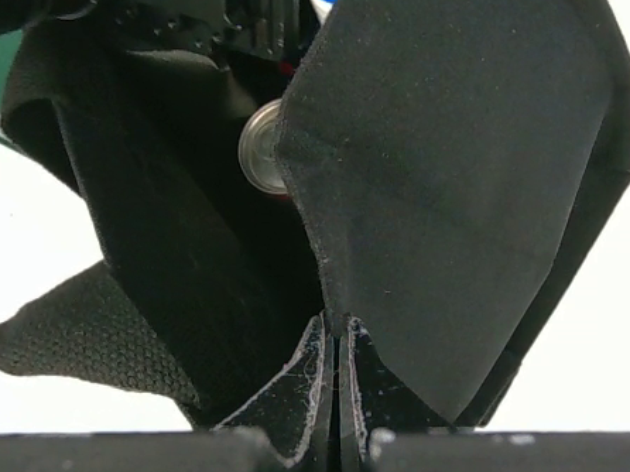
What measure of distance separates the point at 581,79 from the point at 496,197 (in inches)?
2.98

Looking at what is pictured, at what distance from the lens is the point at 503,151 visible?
0.226m

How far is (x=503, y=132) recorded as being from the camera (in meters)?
0.222

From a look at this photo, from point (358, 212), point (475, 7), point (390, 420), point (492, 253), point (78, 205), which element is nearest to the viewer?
point (390, 420)

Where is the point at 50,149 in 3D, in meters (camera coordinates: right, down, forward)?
(-0.101, -0.033, 0.217)

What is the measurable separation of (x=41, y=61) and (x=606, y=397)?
335 millimetres

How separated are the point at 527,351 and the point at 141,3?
0.285 m

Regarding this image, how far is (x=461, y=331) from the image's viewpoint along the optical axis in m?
0.237

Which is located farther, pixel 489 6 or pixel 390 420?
pixel 489 6

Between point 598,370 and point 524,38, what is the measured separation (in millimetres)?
214

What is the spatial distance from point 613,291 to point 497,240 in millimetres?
139

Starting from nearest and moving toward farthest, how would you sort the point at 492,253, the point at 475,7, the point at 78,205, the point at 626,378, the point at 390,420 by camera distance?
1. the point at 390,420
2. the point at 475,7
3. the point at 492,253
4. the point at 626,378
5. the point at 78,205

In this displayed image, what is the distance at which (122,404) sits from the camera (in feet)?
1.376

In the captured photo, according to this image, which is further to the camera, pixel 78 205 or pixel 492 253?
pixel 78 205

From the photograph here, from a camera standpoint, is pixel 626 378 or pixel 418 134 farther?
pixel 626 378

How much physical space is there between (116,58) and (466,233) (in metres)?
0.154

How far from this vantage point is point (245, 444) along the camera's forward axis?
35 millimetres

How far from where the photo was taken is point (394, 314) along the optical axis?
7.46 inches

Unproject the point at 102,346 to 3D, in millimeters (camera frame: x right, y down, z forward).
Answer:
(-75, 39, 198)

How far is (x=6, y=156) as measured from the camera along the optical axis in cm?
52.5

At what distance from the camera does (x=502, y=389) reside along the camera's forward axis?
33.4 cm

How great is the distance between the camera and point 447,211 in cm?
20.8

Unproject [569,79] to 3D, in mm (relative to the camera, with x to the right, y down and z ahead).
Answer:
(116, -71, 246)
